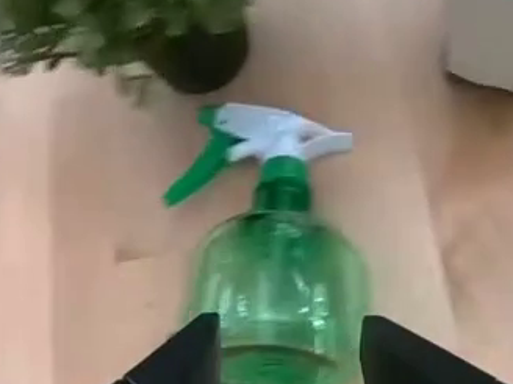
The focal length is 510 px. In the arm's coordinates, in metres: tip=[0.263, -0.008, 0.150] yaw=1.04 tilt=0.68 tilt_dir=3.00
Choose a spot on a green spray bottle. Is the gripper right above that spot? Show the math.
Green spray bottle: at (283, 278)
Spot straight below the gripper: (347, 362)
Offset right in the picture: about -0.022 m
Offset up in the picture: about 0.032 m
Picture right, in the arm's axes = (cos(yaw), sin(yaw)) = (cos(1.04), sin(1.04)) = (0.506, 0.862)
Picture up, in the arm's axes = (-sin(yaw), cos(yaw)) = (-0.862, 0.506)
Move = offset right * picture right + offset up * picture up = -0.022 * (0.506, 0.862) + 0.032 * (-0.862, 0.506) = (-0.039, -0.003) m
Goal = tip + move = (0.263, -0.008) + (-0.039, -0.003) = (0.224, -0.011) m
Distance to move = sqrt((-0.039)^2 + (-0.003)^2) = 0.039 m
Lined up (within 0.02 m)? 0.039 >= 0.02, so no
